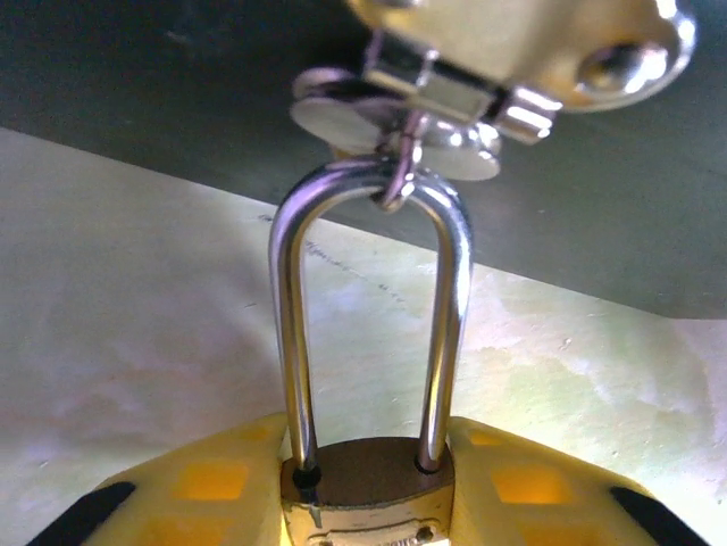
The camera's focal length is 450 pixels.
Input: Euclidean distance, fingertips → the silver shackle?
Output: Approximately 6 centimeters.
